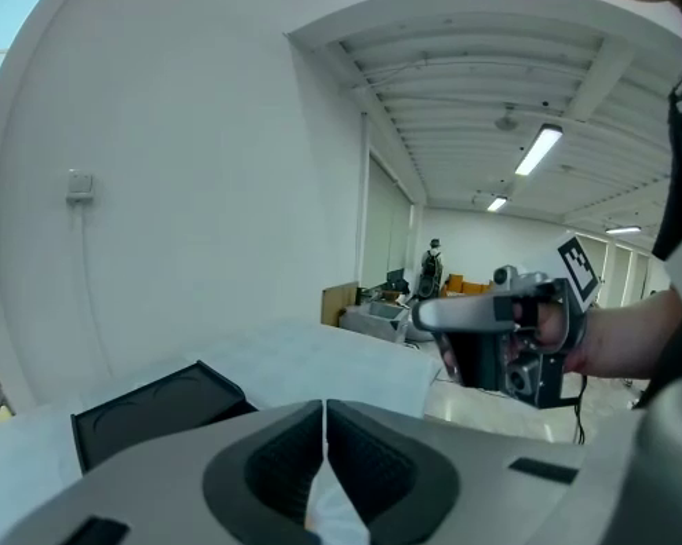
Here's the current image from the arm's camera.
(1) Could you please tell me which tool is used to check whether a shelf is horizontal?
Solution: A spirit level
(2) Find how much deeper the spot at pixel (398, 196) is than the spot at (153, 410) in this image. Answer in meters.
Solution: 3.59 meters.
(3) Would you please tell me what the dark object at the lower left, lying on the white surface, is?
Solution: A black rectangular tray
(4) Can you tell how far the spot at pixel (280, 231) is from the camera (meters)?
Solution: 1.13 meters.
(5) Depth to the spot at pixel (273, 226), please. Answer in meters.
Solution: 1.08 meters.
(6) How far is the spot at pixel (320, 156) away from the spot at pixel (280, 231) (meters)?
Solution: 0.68 meters.
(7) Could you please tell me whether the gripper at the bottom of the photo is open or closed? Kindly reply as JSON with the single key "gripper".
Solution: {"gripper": "closed"}
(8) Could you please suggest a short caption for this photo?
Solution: Hand-held device in a white workshop
